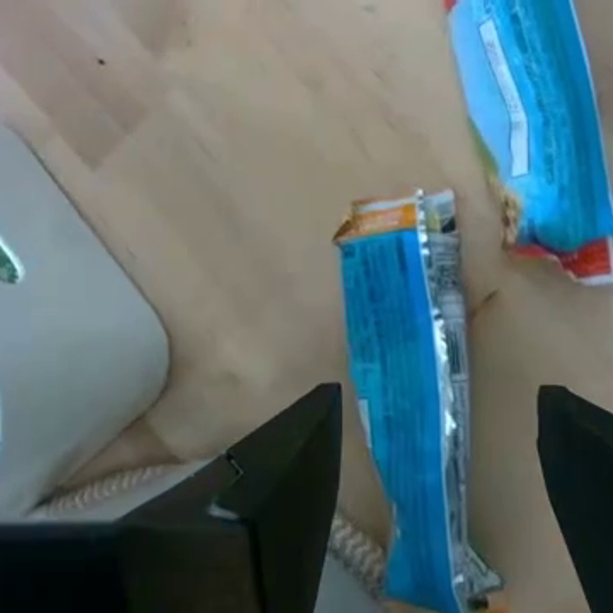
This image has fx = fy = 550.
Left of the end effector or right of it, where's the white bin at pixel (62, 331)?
Left
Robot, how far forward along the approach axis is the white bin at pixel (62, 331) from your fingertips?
3.0 cm
